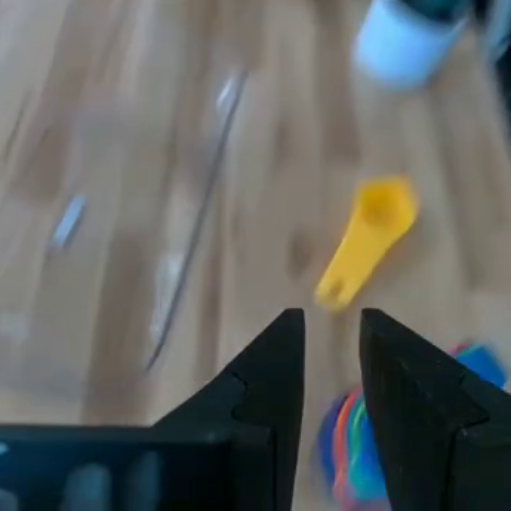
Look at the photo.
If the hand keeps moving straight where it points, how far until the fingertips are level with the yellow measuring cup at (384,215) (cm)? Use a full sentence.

In the gripper's forward direction, the gap from the tips to the yellow measuring cup at (384,215) measures 32.0 cm.

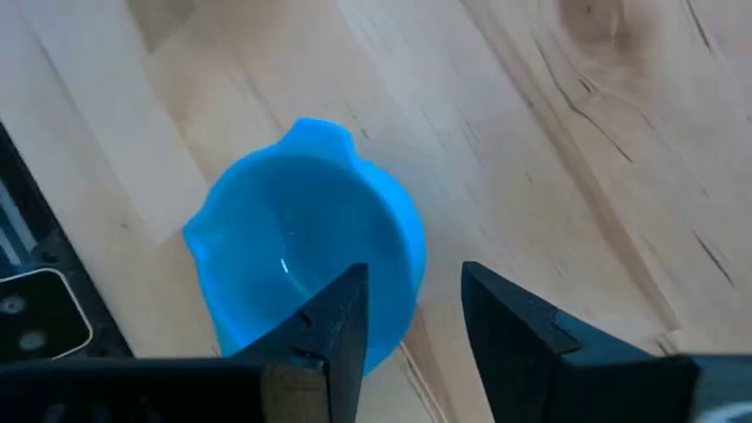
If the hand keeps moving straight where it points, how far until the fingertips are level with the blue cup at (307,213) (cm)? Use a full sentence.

In the gripper's forward direction, the gap from the tips to the blue cup at (307,213) measures 2.7 cm.

